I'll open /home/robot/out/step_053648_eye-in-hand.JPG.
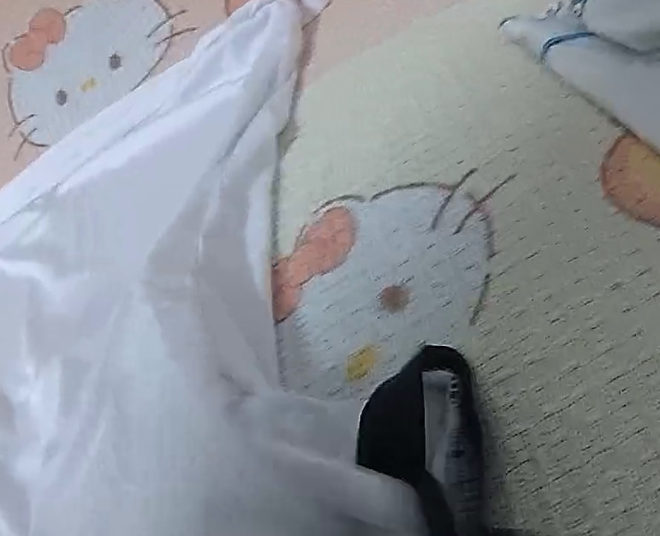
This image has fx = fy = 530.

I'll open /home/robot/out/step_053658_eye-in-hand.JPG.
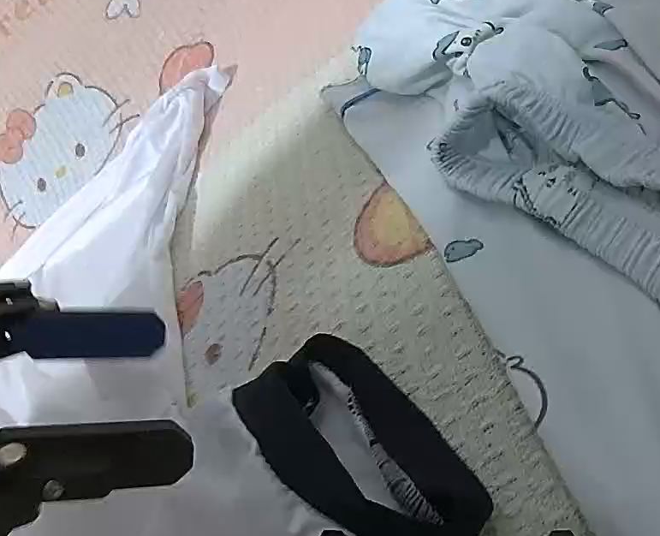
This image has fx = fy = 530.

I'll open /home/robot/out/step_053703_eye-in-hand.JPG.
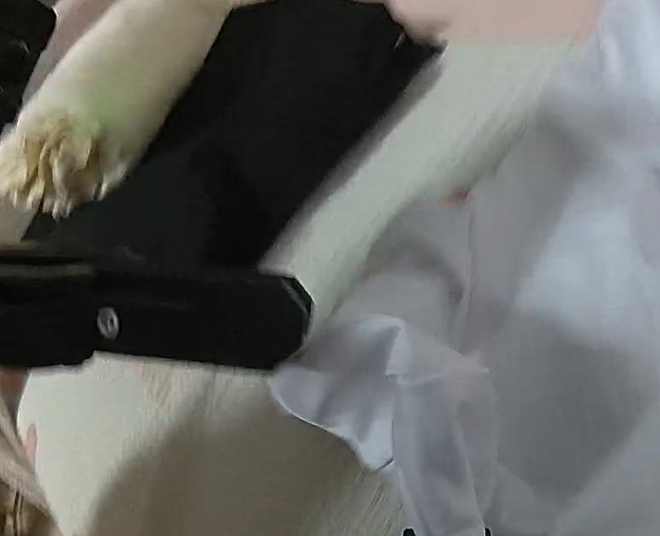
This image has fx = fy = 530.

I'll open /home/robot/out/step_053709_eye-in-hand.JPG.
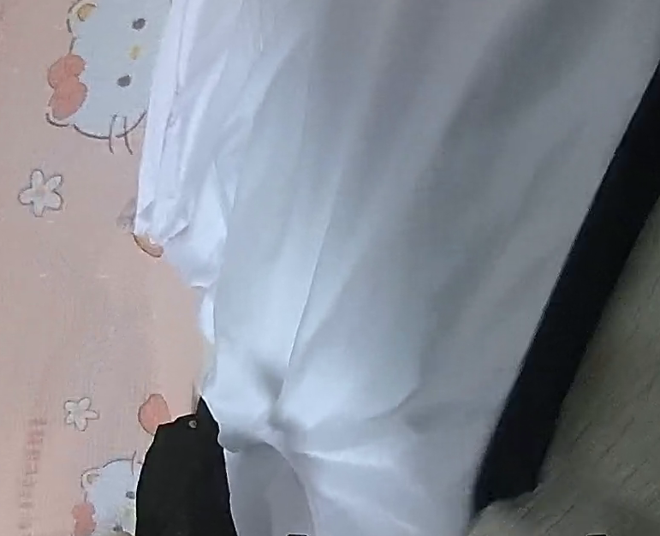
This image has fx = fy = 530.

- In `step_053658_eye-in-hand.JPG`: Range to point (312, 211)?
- 24.5 cm
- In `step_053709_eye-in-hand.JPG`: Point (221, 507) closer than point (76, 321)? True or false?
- true
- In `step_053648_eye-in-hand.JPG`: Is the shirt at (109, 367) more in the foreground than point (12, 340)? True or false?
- true
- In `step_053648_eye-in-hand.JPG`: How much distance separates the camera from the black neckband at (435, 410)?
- 14.3 cm
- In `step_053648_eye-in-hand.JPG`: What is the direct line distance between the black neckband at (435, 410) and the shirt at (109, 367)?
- 16.0 cm
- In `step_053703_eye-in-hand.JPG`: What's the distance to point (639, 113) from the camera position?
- 19.1 cm
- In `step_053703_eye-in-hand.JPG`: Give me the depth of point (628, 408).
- 13.5 cm
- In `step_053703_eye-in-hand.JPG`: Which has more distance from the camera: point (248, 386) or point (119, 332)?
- point (248, 386)
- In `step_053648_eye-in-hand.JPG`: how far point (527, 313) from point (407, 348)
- 3.8 cm
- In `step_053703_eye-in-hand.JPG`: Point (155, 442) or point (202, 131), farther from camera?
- point (202, 131)
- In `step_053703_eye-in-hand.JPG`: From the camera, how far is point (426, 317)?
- 18.6 cm
